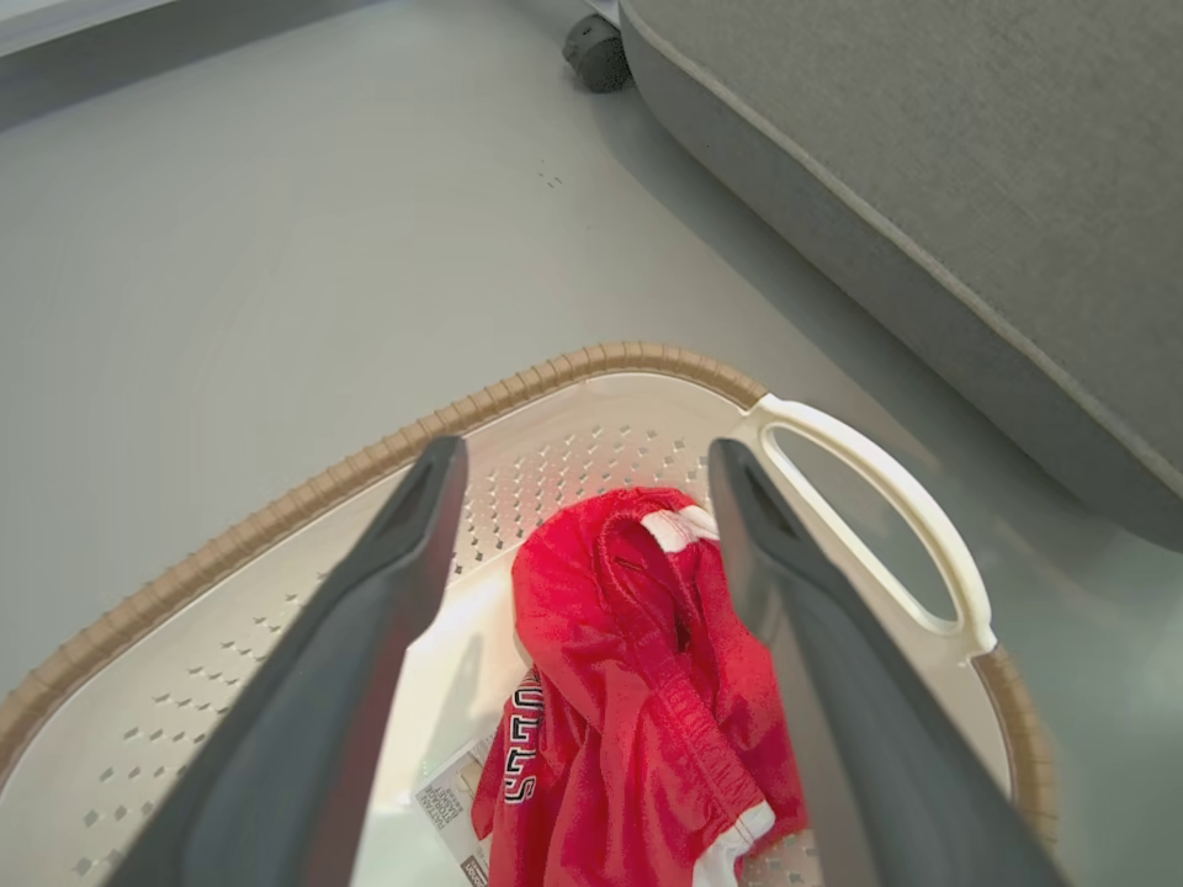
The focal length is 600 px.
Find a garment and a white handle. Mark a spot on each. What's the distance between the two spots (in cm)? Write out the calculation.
Garment: pixel (640, 784), depth ≈ 22.2 cm
White handle: pixel (776, 414), depth ≈ 22.1 cm
Difference across the image ≈ 14.7 cm
Depth difference = 22.2 - 22.1 = 0.1 cm
Distance = √(difference across the image² + depth difference²) = √(14.7² + 0.1²) = 14.7 cm
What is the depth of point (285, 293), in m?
0.391
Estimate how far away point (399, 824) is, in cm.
27.2
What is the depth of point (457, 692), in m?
0.299
